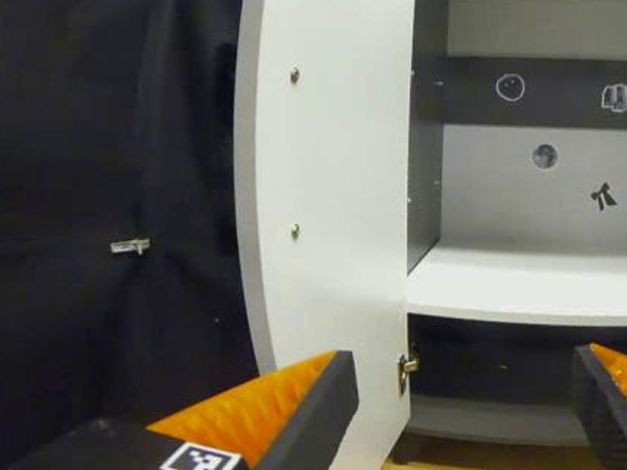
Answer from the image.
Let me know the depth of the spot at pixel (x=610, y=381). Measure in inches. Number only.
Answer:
4.4
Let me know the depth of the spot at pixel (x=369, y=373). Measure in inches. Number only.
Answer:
16.5
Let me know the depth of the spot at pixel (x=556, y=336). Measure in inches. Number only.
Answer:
26.6
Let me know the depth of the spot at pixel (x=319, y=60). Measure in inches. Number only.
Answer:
10.6
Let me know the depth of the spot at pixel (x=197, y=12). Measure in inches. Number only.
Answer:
38.0
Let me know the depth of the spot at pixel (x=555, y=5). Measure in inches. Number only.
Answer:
21.6
